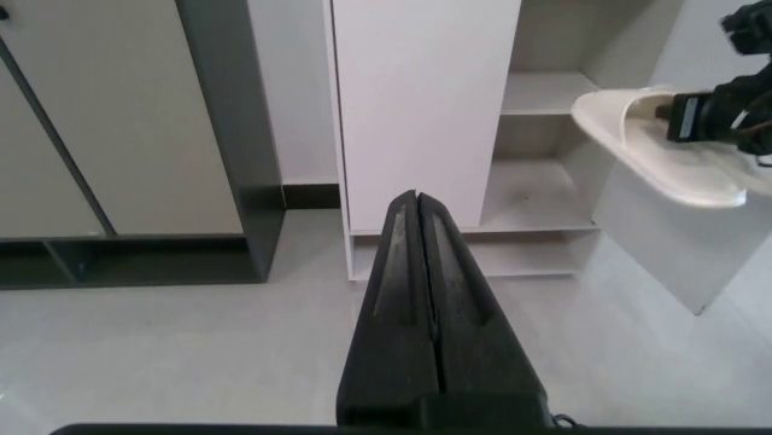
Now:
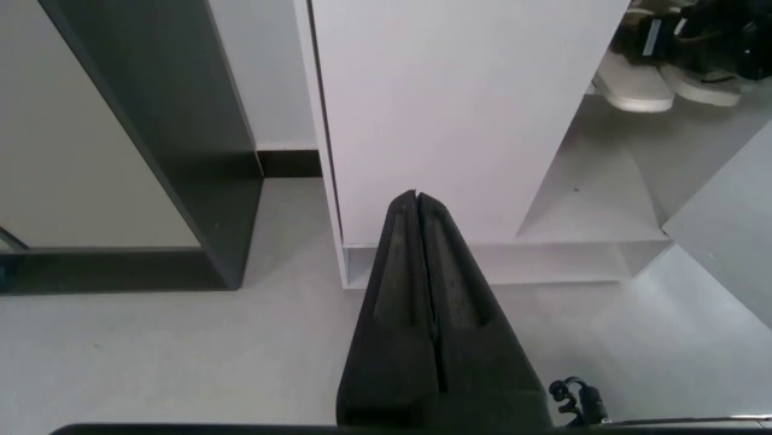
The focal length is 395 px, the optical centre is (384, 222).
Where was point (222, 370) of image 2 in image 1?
[250, 339]
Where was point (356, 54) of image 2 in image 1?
[361, 81]
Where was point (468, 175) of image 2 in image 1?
[438, 169]
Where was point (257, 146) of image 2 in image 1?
[283, 181]
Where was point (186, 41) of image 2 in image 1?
[247, 93]
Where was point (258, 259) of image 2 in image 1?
[281, 263]
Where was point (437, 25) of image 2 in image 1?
[407, 63]
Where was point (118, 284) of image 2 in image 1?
[169, 279]
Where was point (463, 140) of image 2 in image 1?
[431, 141]
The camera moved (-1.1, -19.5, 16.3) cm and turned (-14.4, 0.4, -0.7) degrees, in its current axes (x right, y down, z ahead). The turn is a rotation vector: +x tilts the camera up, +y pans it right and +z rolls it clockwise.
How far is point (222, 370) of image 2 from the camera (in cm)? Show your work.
Same point in image 1: (250, 339)
Lens distortion: small
With the camera's turn undone = (250, 339) rotated by (14.4, -0.4, 0.7) degrees = (252, 235)
Disparity in y = 235 − 370 = -135 px
Pixels from centre = 235 − 222 = 13 px
Depth = (focal length × move down − pixels from centre × move ahead) ÷ disparity = (395 × (-19.5) − 13 × 16.3) ÷ (-135) = (-7702.5 − 211.9) ÷ (-135) = -7914.4 ÷ (-135) = 58.6 cm
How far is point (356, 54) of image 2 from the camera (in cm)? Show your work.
Same point in image 1: (361, 81)
Lens distortion: small
With the camera's turn undone = (361, 81) rotated by (14.4, -0.4, 0.7) degrees = (358, -45)
Disparity in y = -45 − 54 = -99 px
Pixels from centre = -45 − 222 = -267 px
Depth = (focal length × move down − pixels from centre × move ahead) ÷ disparity = (395 × (-19.5) − (-267) × 16.3) ÷ (-99) = (-7702.5 − (-4352.1)) ÷ (-99) = -3350.4 ÷ (-99) = 33.8 cm
